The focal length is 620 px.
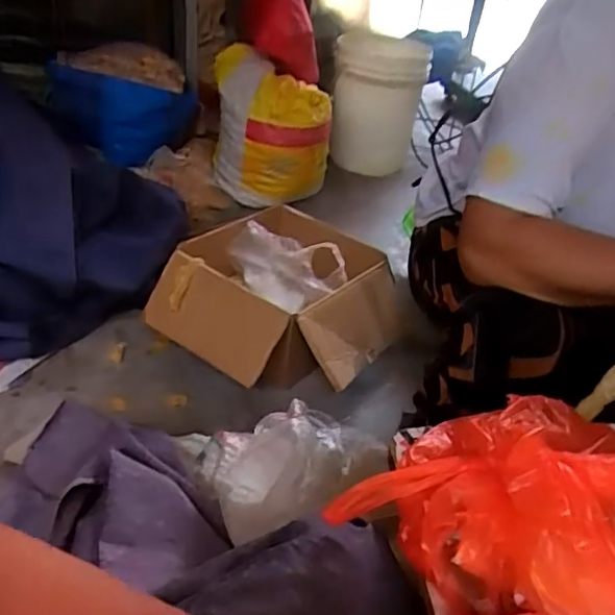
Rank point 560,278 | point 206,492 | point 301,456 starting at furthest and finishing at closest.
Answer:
point 206,492 > point 301,456 > point 560,278

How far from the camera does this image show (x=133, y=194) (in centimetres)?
127.5

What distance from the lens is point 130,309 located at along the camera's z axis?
4.103 ft

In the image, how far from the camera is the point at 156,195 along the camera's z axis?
4.257ft

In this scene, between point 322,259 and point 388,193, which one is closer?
point 322,259

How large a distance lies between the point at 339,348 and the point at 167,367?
0.343m

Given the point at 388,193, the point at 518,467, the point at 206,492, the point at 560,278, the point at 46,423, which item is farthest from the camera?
the point at 388,193

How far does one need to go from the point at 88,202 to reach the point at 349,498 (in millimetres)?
1061

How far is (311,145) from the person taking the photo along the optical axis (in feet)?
5.324

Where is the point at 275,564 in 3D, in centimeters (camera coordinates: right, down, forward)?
(-2.0, 16.4, 39.5)

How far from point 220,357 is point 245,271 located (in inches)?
8.59

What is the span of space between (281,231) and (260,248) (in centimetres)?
6.9

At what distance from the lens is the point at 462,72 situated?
206.1 centimetres

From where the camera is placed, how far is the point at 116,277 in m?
1.320

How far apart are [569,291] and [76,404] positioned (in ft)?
2.864

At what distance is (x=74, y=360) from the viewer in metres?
1.208

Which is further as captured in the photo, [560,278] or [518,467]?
[560,278]

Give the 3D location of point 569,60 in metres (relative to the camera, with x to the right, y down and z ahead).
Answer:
(0.247, -0.232, 0.583)

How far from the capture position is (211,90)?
2067 millimetres

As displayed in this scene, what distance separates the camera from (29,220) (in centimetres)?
132.4

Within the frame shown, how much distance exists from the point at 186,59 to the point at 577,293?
5.516 feet

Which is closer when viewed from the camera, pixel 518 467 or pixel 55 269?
pixel 518 467

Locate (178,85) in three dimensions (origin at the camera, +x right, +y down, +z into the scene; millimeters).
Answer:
(-371, -639, 1786)
